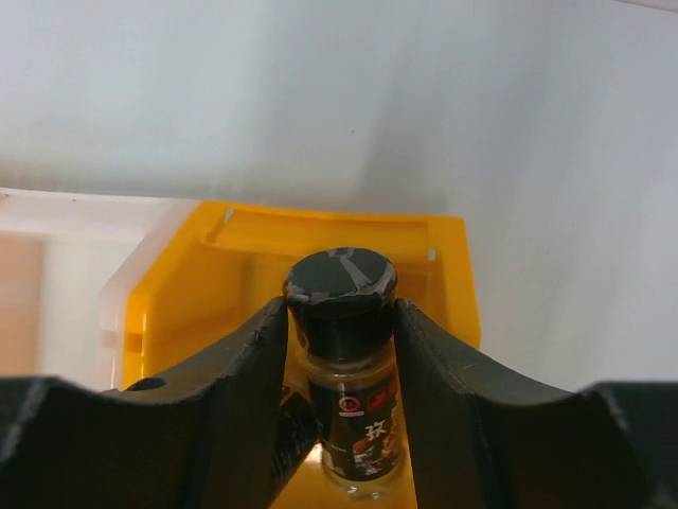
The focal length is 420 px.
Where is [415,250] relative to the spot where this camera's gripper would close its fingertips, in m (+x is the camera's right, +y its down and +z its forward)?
(0.032, -0.020, 0.028)

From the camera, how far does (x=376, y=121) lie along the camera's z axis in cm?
21.5

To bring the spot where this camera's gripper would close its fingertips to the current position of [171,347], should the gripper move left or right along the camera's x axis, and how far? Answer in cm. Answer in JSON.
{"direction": "left", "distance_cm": 7.4}

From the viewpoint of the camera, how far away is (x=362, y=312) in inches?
4.67

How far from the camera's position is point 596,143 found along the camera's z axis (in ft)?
0.65

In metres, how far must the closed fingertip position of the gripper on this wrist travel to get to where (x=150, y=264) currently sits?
0.09

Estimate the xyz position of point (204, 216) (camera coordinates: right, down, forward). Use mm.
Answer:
(-68, -20, 203)

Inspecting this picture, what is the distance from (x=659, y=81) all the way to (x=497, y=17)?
0.08 m

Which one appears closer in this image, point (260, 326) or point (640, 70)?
point (260, 326)

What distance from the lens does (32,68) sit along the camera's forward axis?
0.800 ft

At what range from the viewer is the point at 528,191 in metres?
0.20

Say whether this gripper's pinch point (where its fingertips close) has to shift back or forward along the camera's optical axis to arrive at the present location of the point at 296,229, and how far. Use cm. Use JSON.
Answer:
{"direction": "forward", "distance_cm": 4.5}

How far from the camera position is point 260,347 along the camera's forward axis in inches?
3.84

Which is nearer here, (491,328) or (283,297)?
(283,297)

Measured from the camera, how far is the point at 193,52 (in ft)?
0.75

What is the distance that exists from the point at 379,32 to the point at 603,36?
0.356 ft

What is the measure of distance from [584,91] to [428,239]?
0.11 metres

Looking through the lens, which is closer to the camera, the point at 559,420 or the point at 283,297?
the point at 559,420

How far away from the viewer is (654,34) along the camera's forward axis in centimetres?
19.5

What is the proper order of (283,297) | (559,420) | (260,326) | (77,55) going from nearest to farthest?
(559,420)
(260,326)
(283,297)
(77,55)

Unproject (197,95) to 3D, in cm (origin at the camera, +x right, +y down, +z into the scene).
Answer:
(-8.1, -9.0, 22.9)

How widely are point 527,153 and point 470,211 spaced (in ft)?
0.13

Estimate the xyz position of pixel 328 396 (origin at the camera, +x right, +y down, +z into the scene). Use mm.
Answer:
(-5, 43, 128)

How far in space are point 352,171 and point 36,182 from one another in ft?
0.63

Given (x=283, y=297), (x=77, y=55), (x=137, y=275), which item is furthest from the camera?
(x=77, y=55)

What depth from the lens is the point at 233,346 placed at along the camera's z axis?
97 millimetres
